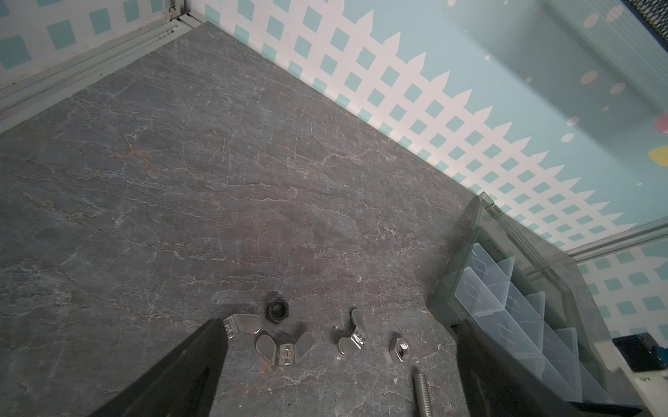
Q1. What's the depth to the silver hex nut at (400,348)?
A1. Along the camera's viewing axis, the silver hex nut at (400,348) is 28.5 cm out.

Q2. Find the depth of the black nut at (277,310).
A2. Seen from the camera, the black nut at (277,310) lies at a depth of 24.6 cm.

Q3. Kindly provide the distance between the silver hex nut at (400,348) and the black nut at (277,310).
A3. The actual distance between the silver hex nut at (400,348) and the black nut at (277,310) is close to 15.8 cm.

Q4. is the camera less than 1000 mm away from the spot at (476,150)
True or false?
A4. True.

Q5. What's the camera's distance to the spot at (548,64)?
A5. The distance from the camera to the spot at (548,64) is 42.4 cm.

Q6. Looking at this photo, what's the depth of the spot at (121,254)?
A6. The camera is separated from the spot at (121,254) by 21.2 cm.

